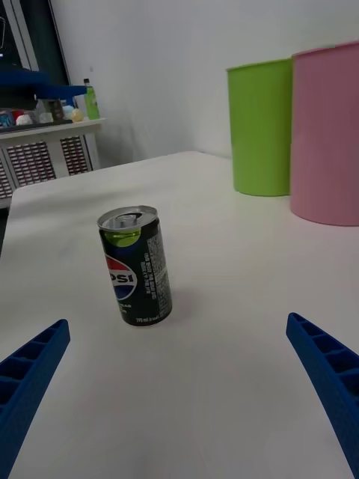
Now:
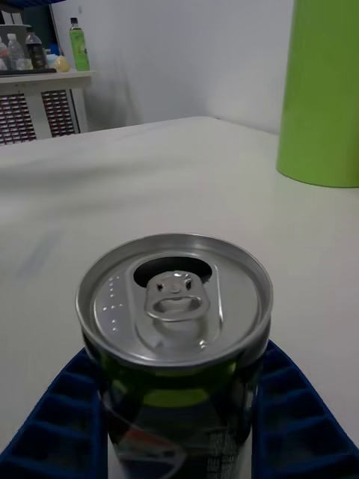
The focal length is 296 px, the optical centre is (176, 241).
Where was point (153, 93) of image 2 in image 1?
[153, 134]
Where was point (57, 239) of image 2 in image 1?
[80, 237]
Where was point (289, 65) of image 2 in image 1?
[230, 118]
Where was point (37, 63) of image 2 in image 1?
[57, 116]
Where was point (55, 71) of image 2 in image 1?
[71, 121]
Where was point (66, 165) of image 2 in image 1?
[83, 194]
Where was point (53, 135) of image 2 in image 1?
[69, 173]
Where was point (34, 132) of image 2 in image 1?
[53, 172]
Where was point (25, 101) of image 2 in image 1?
[46, 148]
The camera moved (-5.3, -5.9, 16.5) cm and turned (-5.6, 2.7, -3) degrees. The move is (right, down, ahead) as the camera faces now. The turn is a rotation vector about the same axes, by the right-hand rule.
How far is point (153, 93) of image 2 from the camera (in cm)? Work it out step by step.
In image 1: (153, 134)
Lens distortion: small
With the camera's turn undone = (153, 134) rotated by (5.6, -2.7, 3) degrees = (144, 98)
Shift in x = 144 - 153 = -9 px, too small to triangulate
Depth by eye ≈ 115.6 cm
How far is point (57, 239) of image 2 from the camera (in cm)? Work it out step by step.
In image 1: (80, 237)
Lens distortion: small
With the camera's turn undone = (80, 237) rotated by (5.6, -2.7, 3) degrees = (65, 202)
Shift in y = 202 - 239 = -37 px
Pixels from centre = 202 - 241 = -39 px
Depth = (focal length · move down - pixels from centre · move ahead) / shift = (296 · (-5.9) - (-39) · 16.5) / (-37) = (-1746.4 - (-643.5)) / (-37) = -1102.9 / (-37) = 29.8 cm
